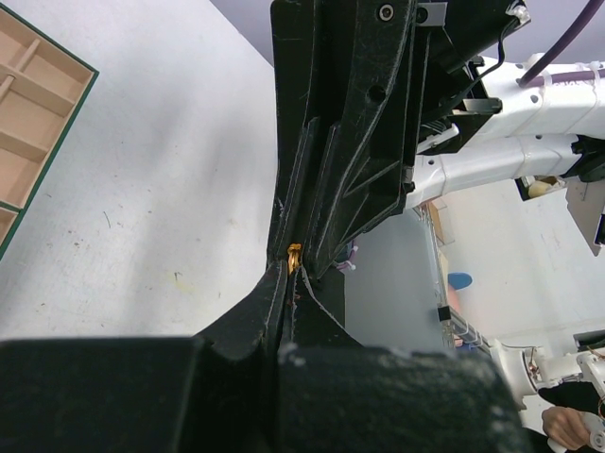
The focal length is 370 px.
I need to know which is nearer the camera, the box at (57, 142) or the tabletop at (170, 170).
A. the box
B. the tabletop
A
